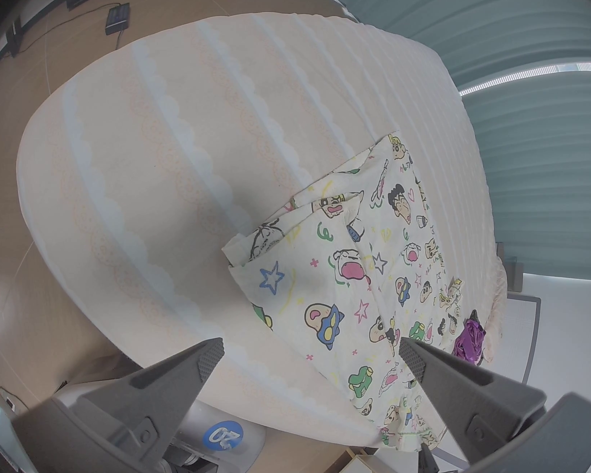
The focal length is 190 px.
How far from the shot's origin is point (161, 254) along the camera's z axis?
4.72 inches

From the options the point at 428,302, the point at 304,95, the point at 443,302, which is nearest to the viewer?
the point at 304,95

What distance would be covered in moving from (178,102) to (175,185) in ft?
0.250

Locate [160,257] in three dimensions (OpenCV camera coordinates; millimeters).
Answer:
(-98, 13, 120)

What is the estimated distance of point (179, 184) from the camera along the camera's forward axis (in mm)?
129

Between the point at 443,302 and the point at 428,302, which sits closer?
the point at 428,302

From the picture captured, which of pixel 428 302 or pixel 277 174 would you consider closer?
pixel 277 174

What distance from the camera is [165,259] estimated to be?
0.121m

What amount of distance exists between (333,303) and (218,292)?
0.108m

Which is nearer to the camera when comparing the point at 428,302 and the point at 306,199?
the point at 306,199

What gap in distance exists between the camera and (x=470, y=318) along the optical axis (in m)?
0.531

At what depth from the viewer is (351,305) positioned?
18.7 centimetres

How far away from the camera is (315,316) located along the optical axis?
0.168 metres

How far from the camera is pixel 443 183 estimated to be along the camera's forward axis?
366mm

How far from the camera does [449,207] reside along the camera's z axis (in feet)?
1.234

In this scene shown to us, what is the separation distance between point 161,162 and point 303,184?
0.411ft

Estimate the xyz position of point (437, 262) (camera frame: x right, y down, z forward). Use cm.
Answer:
(29.3, 5.1, 32.2)

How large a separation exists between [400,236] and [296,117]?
21.1 cm

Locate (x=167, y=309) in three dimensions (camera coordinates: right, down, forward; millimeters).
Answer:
(-97, 52, 119)

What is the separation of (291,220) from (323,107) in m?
0.151

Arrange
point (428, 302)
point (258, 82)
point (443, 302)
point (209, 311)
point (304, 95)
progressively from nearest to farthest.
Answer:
point (209, 311) < point (258, 82) < point (304, 95) < point (428, 302) < point (443, 302)

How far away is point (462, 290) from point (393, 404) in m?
0.450

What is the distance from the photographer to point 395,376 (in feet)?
0.759
